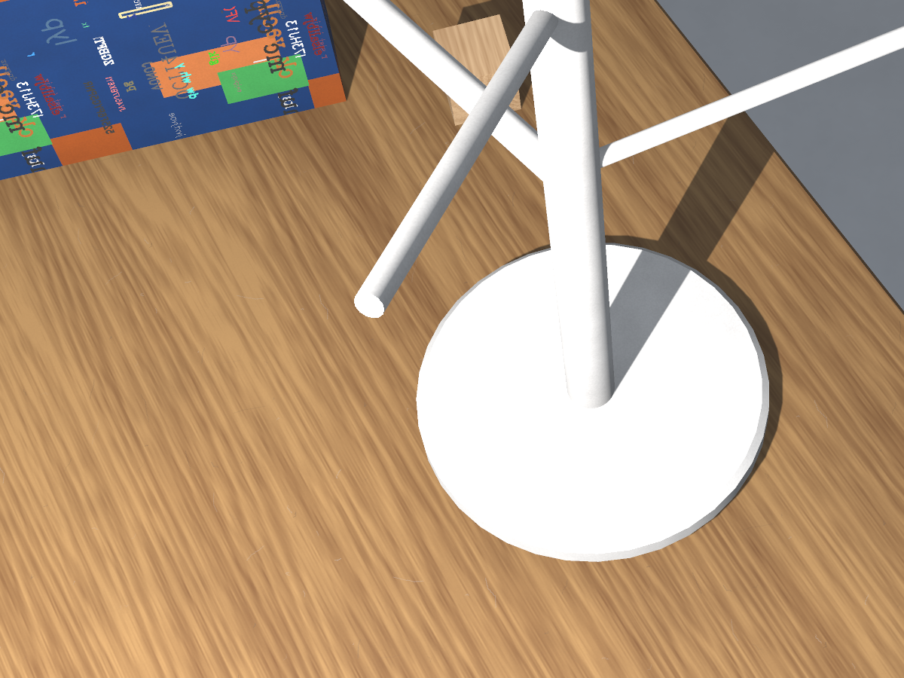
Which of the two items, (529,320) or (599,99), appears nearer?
(529,320)

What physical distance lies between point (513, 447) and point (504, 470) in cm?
1.1

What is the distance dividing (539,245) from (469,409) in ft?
0.308

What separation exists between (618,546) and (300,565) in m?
0.130

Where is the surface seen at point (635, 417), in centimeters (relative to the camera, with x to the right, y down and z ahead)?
(7.5, 3.2, 74.0)

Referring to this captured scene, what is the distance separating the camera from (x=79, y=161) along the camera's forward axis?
85.2 cm

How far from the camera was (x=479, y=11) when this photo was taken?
2.862 feet

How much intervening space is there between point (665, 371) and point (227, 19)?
0.803 feet

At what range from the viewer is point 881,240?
5.833ft

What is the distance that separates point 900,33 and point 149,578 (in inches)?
14.58

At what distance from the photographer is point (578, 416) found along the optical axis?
2.437 ft

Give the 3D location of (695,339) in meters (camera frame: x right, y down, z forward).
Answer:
(0.102, 0.000, 0.755)

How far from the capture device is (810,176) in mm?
1824

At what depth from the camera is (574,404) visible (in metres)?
0.746

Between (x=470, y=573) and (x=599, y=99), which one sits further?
(x=599, y=99)

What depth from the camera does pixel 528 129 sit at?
2.064 ft

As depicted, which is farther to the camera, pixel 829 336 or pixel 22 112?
pixel 22 112

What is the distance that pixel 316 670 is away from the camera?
2.346 feet

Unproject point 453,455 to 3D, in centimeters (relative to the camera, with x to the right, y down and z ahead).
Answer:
(0.1, 4.8, 74.0)

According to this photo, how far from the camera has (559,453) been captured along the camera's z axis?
73.5 cm

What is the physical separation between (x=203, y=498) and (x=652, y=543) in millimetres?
190
